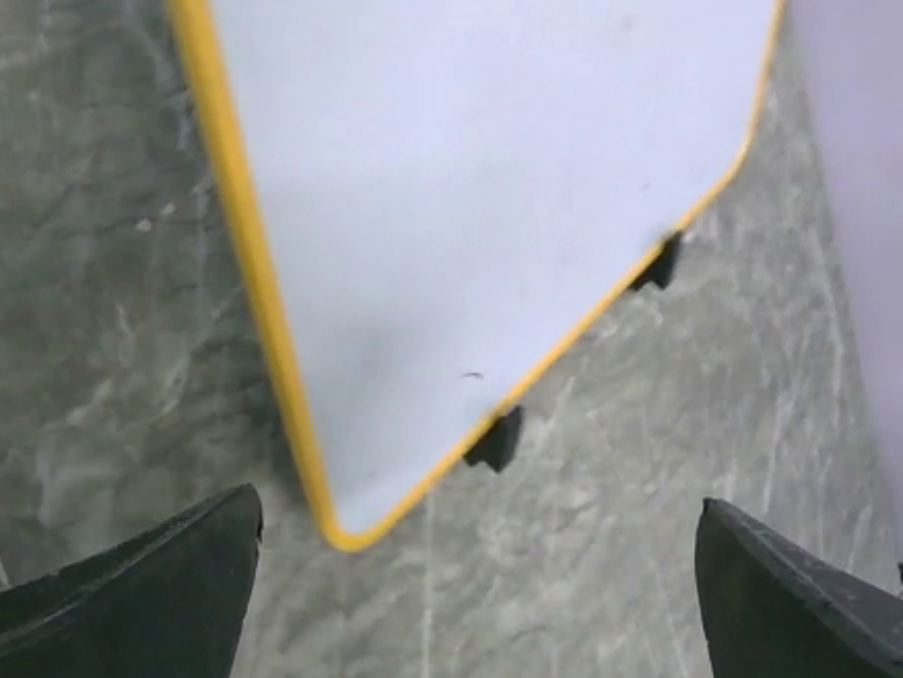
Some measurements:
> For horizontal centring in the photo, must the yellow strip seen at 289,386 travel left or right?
Right.
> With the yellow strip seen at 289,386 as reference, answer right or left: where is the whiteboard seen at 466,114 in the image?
Right.
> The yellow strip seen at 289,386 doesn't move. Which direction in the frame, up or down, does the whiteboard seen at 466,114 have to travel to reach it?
Down.
